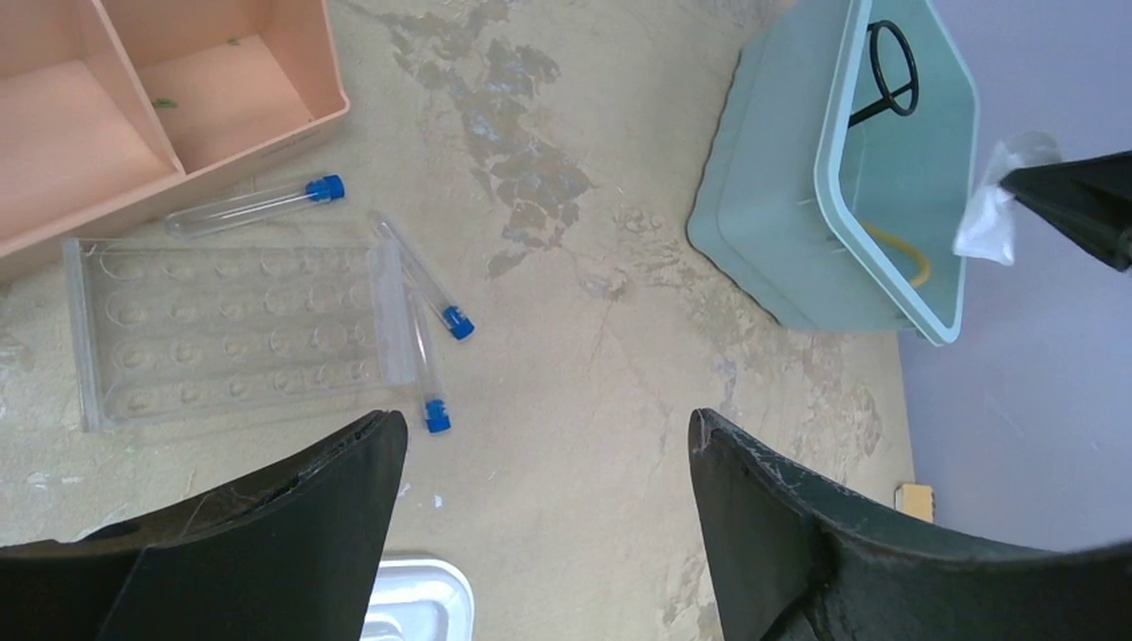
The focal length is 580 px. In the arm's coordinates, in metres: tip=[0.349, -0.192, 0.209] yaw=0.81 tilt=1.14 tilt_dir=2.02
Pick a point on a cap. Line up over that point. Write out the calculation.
Cap: at (327, 187)
Going straight down, the gripper lands at: (335, 428)
Gap right in the image ≈ -0.018 m
Gap up in the image ≈ 0.125 m
Image right, in the arm's axes = (cos(yaw), sin(yaw)) = (cos(0.81), sin(0.81)) = (0.689, 0.724)
Image up, in the arm's axes = (-sin(yaw), cos(yaw)) = (-0.724, 0.689)
Move = gap right × image right + gap up × image up = -0.018 × (0.689, 0.724) + 0.125 × (-0.724, 0.689) = (-0.103, 0.073) m
New position = tip + move = (0.349, -0.192) + (-0.103, 0.073) = (0.246, -0.119) m
Distance to move = √((-0.103)² + 0.073²) = 0.126 m
Lined up before moving (within 0.02 m)? 0.126 ≥ 0.02, so no
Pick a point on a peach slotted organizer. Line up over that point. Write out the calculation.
Peach slotted organizer: at (167, 94)
Going straight down, the gripper lands at: (335, 428)
Gap right in the image ≈ -0.091 m
Gap up in the image ≈ 0.154 m
Image right, in the arm's axes = (cos(yaw), sin(yaw)) = (cos(0.81), sin(0.81)) = (0.689, 0.724)
Image up, in the arm's axes = (-sin(yaw), cos(yaw)) = (-0.724, 0.689)
Move = gap right × image right + gap up × image up = -0.091 × (0.689, 0.724) + 0.154 × (-0.724, 0.689) = (-0.174, 0.040) m
New position = tip + move = (0.349, -0.192) + (-0.174, 0.040) = (0.175, -0.152) m
Distance to move = √((-0.174)² + 0.040²) = 0.179 m
Lined up before moving (within 0.02 m)? 0.179 ≥ 0.02, so no
